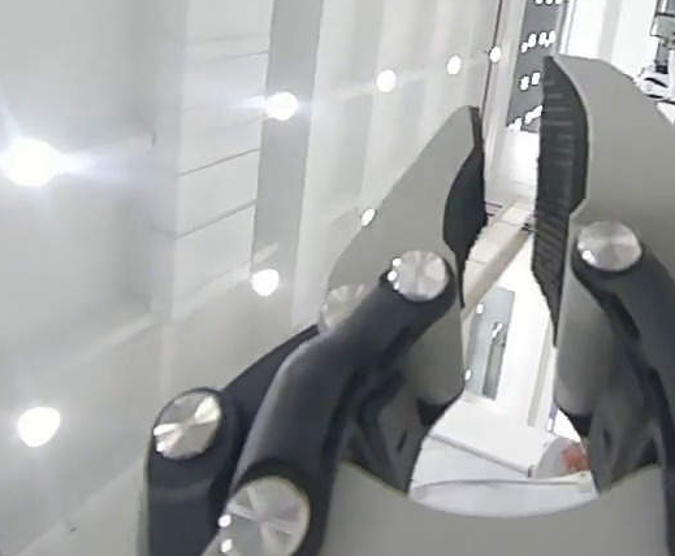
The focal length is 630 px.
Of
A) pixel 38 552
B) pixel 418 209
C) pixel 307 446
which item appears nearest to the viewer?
pixel 307 446

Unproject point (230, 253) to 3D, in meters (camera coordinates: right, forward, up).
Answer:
(-0.714, 4.770, 0.186)

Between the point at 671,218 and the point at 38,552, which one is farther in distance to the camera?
the point at 38,552

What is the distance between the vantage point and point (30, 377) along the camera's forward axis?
13.658ft

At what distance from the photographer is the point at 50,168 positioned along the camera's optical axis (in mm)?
3719

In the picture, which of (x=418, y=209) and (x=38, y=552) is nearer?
(x=418, y=209)

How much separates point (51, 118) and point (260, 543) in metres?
3.961

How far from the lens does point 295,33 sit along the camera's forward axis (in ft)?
14.495

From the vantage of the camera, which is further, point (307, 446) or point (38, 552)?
point (38, 552)

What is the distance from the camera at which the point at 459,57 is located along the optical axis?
6202 millimetres

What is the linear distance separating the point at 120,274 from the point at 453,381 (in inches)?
174.92

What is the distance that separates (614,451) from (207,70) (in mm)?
4229

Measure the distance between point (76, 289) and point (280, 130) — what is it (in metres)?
1.690

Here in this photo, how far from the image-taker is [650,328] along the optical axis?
0.074 meters

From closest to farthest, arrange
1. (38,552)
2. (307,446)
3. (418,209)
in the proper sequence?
1. (307,446)
2. (418,209)
3. (38,552)

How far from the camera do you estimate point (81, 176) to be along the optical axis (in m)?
3.882

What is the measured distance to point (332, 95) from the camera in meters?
4.965

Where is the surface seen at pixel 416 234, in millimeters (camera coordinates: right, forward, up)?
(13, 96, 6)

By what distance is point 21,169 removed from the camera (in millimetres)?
3613

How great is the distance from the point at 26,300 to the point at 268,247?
1.713m

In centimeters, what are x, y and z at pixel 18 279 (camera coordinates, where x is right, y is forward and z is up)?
(-171.3, 387.8, 1.0)

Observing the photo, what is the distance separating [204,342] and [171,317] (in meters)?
0.410

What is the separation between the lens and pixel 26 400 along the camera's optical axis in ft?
13.788
